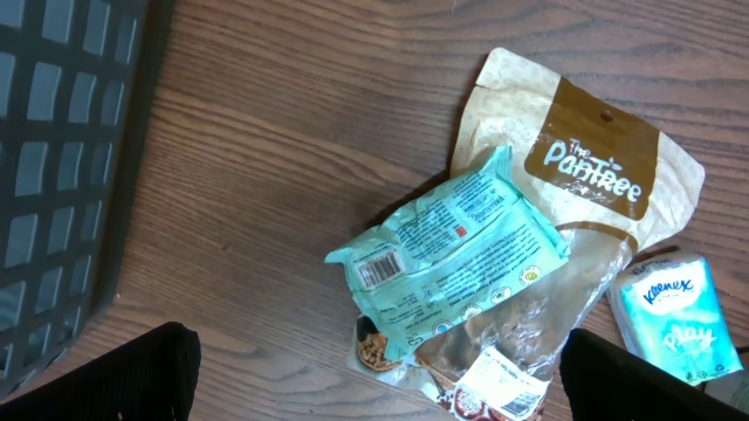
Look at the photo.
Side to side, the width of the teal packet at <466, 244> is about 2.9 inches.
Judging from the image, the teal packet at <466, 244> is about 4.5 inches long.
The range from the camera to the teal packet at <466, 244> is 8.4 inches.
